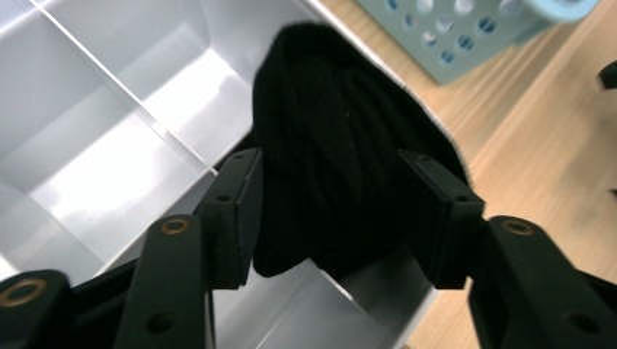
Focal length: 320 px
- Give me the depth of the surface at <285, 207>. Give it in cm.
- 11 cm, roughly.
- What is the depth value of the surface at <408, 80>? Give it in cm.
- 24 cm from the camera.
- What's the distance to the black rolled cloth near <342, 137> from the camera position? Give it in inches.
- That's 4 in.
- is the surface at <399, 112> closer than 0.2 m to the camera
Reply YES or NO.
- YES.
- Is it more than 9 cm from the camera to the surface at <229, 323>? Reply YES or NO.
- YES.
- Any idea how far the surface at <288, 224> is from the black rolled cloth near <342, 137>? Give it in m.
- 0.03 m or so.
